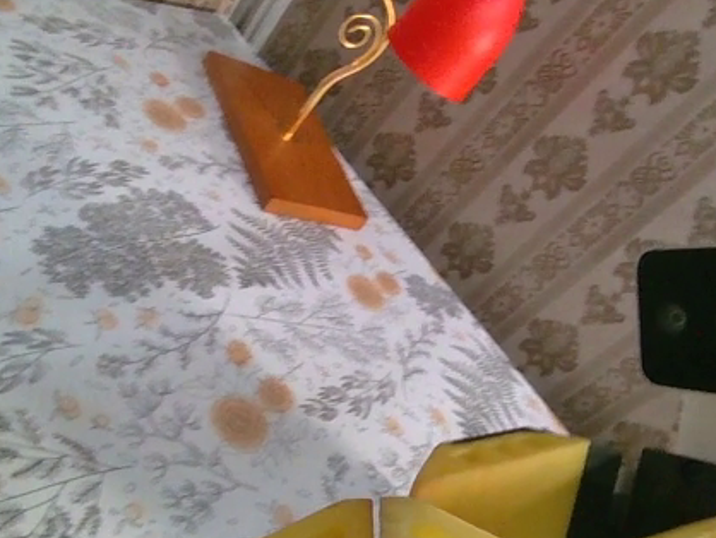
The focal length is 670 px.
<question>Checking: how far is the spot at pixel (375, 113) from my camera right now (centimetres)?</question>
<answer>approx. 79.2 cm</answer>
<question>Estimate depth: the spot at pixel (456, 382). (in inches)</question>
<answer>approx. 23.9 in</answer>
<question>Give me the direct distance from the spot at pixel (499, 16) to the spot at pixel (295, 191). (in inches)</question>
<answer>approx. 9.2 in</answer>
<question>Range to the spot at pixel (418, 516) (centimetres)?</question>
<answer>approx. 8.3 cm</answer>
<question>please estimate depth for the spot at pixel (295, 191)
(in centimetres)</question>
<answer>approx. 62.1 cm</answer>
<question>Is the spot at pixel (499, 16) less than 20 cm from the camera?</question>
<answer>no</answer>
